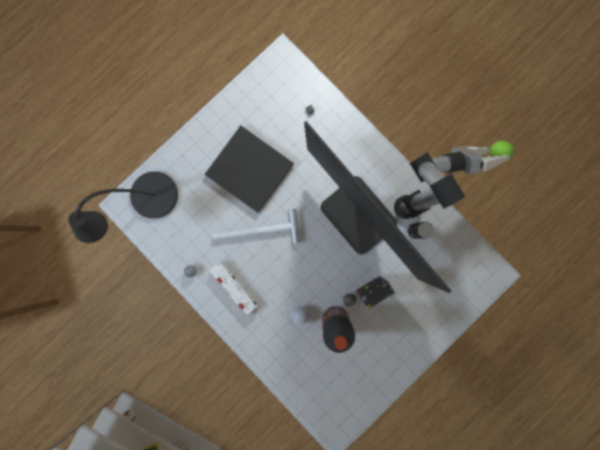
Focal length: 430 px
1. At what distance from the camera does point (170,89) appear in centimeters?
225 cm.
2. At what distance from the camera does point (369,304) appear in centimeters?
122 cm.
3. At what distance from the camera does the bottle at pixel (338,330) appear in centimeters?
114 cm.
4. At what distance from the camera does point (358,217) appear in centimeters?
140 cm.
